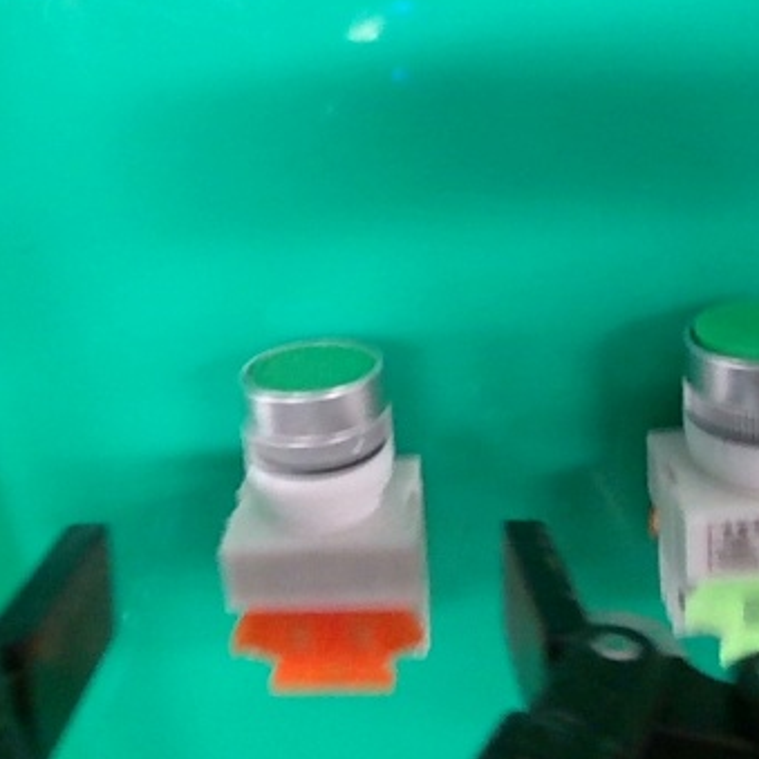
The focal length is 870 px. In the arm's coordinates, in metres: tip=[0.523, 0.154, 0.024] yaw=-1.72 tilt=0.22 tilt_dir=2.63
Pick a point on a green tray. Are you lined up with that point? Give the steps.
Green tray: at (99, 61)
Spot straight below the gripper: (308, 595)
Error right in the picture ≈ -0.038 m
Error up in the picture ≈ 0.097 m
Picture right, in the arm's axes = (cos(yaw), sin(yaw)) = (cos(-1.72), sin(-1.72)) = (-0.149, -0.989)
Picture up, in the arm's axes = (-sin(yaw), cos(yaw)) = (0.989, -0.149)
Move = error right × picture right + error up × picture up = -0.038 × (-0.149, -0.989) + 0.097 × (0.989, -0.149) = (0.102, 0.023) m
Target = tip + move = (0.523, 0.154) + (0.102, 0.023) = (0.625, 0.177) m
Distance to move = √(0.102² + 0.023²) = 0.105 m
Lined up (within 0.02 m)? 0.105 ≥ 0.02, so no
